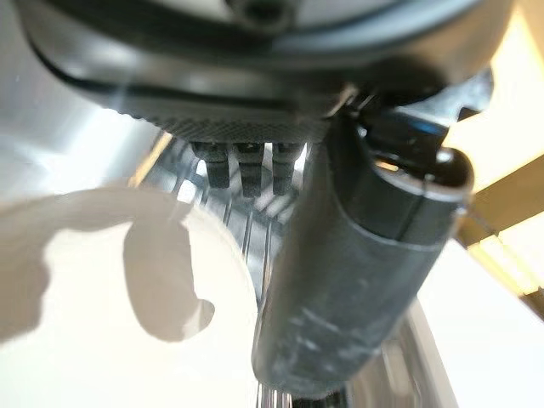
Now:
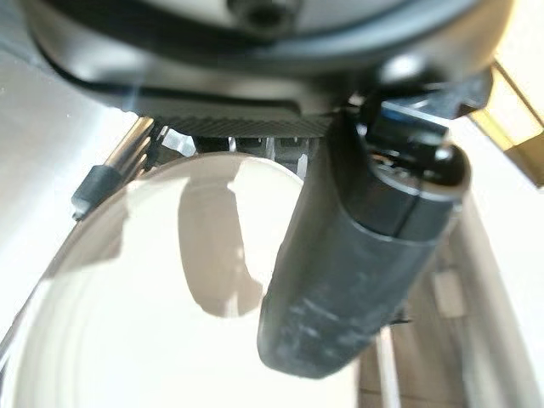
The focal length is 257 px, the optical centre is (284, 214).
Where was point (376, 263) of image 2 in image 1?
on the gripper
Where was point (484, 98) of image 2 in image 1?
on the gripper
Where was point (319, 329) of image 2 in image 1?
on the gripper
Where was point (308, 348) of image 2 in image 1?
on the gripper
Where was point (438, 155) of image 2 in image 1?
on the gripper
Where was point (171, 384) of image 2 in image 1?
out of view
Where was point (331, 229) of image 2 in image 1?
on the gripper
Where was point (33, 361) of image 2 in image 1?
out of view
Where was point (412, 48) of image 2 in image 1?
on the gripper
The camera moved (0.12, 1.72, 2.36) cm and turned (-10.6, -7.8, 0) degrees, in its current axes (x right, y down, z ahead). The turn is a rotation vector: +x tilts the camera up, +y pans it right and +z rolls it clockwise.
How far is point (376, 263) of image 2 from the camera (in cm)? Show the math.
Same point in image 1: it moves with the camera, so can't triangulate
Estimated depth ≈ 5.6 cm
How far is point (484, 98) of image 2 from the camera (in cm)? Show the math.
Same point in image 1: it moves with the camera, so can't triangulate
Estimated depth ≈ 5.2 cm
